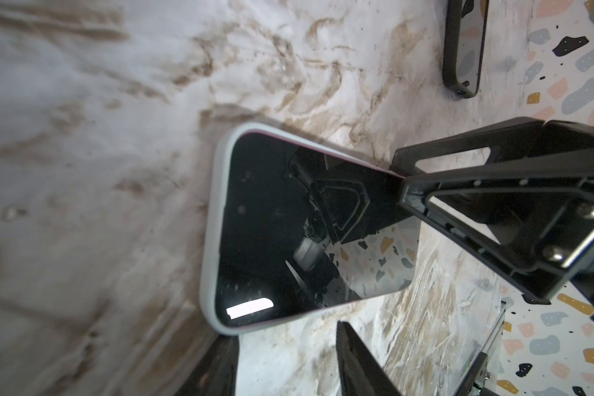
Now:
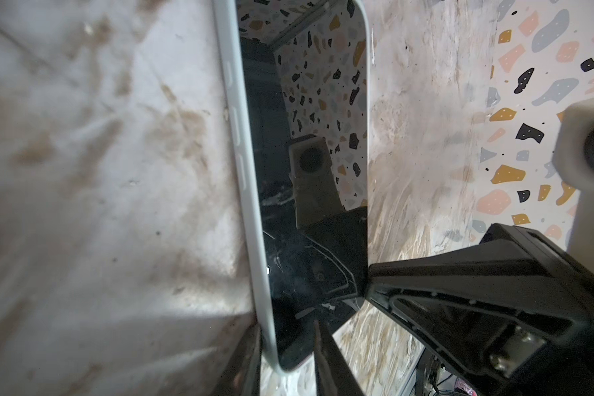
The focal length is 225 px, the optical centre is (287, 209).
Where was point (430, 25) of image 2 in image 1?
[454, 119]
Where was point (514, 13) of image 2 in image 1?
[542, 78]
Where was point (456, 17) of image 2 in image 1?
[479, 103]
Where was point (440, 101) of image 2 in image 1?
hidden
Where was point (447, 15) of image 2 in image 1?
[470, 106]
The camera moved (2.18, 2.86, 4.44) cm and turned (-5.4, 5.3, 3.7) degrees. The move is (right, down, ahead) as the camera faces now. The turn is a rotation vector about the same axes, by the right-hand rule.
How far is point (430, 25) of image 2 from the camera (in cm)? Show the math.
Same point in image 1: (454, 119)
Lens distortion: small, but non-square pixels can throw off triangulation
Depth: about 19.4 cm
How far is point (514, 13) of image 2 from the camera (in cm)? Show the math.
Same point in image 1: (542, 78)
Lens distortion: small, but non-square pixels can throw off triangulation
Depth: about 44.8 cm
